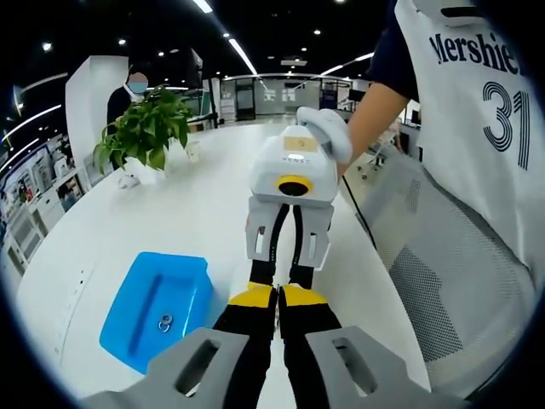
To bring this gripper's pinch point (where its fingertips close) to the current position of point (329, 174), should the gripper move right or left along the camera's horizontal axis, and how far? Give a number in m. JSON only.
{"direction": "right", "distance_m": 0.038}

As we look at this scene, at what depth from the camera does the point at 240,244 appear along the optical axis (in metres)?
0.309

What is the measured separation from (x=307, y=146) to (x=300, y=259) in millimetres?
101

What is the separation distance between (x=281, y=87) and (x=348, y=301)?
6602 millimetres

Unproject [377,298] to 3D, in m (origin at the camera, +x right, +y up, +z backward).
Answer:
(0.145, -0.132, -0.201)

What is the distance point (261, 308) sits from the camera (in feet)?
0.282

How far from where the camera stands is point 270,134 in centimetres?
113.0

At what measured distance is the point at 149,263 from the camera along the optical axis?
0.219 metres

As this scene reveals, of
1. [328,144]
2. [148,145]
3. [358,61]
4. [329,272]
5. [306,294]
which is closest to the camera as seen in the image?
[306,294]

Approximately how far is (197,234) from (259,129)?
1237mm

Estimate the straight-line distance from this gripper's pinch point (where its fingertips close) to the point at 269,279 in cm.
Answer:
4.7

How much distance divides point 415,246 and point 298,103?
6452 mm

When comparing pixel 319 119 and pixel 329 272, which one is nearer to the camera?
pixel 319 119

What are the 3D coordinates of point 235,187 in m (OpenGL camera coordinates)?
(-0.110, 0.050, -0.489)

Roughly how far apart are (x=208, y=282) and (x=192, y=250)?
9.9cm

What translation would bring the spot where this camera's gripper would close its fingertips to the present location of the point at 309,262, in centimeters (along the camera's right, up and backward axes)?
(2.9, 0.6, -4.6)

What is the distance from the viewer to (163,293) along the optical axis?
0.691ft

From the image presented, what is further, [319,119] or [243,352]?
[319,119]

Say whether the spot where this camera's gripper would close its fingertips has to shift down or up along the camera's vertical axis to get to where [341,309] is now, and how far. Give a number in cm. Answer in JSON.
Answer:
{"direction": "down", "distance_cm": 7.8}

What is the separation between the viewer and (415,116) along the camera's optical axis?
105.42 inches

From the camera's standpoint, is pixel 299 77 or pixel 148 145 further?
pixel 299 77

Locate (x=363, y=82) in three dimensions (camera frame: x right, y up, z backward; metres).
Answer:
(3.045, 4.276, -4.592)

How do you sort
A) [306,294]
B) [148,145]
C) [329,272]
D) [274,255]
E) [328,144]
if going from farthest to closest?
[148,145], [329,272], [274,255], [328,144], [306,294]

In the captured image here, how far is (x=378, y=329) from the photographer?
16.2 cm

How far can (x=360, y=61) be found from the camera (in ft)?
11.890

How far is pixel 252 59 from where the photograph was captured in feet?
13.430

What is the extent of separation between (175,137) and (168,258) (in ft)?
1.493
